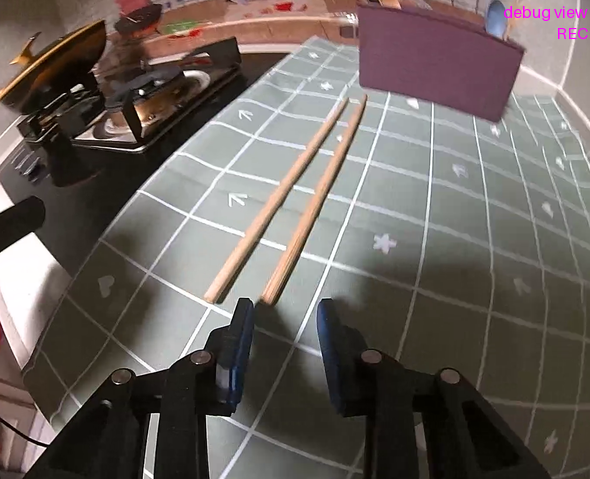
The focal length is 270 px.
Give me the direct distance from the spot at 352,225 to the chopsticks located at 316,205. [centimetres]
2.7 cm

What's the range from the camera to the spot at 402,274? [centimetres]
13.9 cm

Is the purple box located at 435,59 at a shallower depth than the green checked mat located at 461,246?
nope

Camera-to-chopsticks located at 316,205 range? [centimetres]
17.1 cm

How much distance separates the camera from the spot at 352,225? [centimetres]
16.0 cm

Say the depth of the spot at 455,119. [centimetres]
22.8 cm

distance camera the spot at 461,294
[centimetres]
12.8 cm

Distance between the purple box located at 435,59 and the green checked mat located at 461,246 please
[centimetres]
20.2 cm

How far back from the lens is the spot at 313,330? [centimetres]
12.7 cm

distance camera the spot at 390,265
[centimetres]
14.3 cm

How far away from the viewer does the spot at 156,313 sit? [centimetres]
13.5 cm

